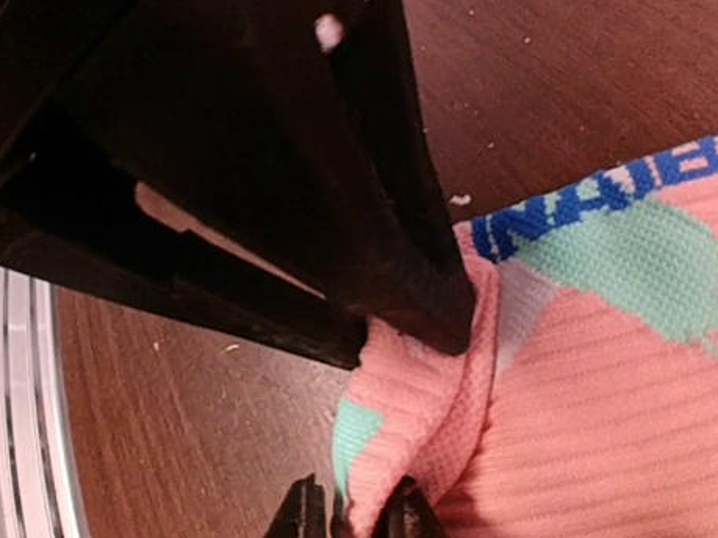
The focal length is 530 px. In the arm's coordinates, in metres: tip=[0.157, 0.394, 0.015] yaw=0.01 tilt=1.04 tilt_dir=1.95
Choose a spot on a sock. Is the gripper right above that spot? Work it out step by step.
Sock: pixel (629, 435)
Going straight down, the gripper lands at: (380, 500)
Offset right in the picture ≈ 0.051 m
Offset up in the picture ≈ 0.006 m
Picture right, in the arm's axes = (cos(yaw), sin(yaw)) = (cos(0.01), sin(0.01)) = (1.000, 0.010)
Picture up, in the arm's axes = (-sin(yaw), cos(yaw)) = (-0.010, 1.000)
Move = offset right * picture right + offset up * picture up = 0.051 * (1.000, 0.010) + 0.006 * (-0.010, 1.000) = (0.051, 0.007) m
Goal = tip + move = (0.157, 0.394) + (0.051, 0.007) = (0.208, 0.401) m
Distance to move = sqrt(0.051^2 + 0.007^2) = 0.051 m
Lined up (within 0.02 m)? 0.051 >= 0.02, so no
